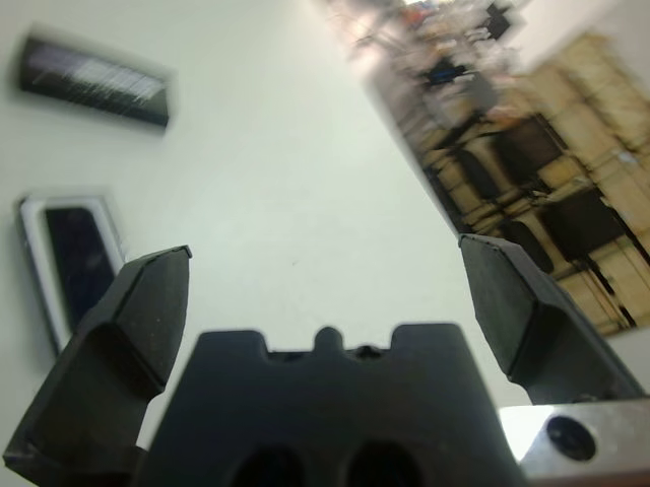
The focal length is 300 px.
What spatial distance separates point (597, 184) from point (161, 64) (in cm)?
294.3

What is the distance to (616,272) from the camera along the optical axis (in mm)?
2185

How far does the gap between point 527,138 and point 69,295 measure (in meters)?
2.891

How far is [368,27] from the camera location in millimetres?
3407

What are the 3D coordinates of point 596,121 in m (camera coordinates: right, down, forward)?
(2.111, -1.127, 2.385)

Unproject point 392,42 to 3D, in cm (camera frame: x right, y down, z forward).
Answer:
(69.3, -265.6, 364.5)

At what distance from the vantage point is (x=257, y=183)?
334mm

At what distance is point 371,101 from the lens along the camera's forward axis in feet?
2.168

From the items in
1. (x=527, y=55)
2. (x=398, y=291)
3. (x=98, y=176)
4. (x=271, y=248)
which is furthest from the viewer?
(x=527, y=55)

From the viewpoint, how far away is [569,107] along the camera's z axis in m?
2.512

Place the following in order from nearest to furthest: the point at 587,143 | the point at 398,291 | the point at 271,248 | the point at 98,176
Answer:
the point at 98,176
the point at 271,248
the point at 398,291
the point at 587,143

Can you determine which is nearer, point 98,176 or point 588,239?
point 98,176

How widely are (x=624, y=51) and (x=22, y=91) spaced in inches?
143.21

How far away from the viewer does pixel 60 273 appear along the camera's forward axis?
17.3 centimetres

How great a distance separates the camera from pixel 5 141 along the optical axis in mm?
204

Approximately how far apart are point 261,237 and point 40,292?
16.9 cm

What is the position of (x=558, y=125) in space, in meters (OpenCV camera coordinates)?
(1.909, -1.161, 2.559)

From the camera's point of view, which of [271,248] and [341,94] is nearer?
[271,248]

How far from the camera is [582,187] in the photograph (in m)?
2.260

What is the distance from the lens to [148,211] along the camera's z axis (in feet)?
0.804

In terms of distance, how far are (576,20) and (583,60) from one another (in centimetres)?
48.7

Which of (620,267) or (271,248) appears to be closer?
(271,248)

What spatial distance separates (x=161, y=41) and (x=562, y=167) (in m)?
2.939
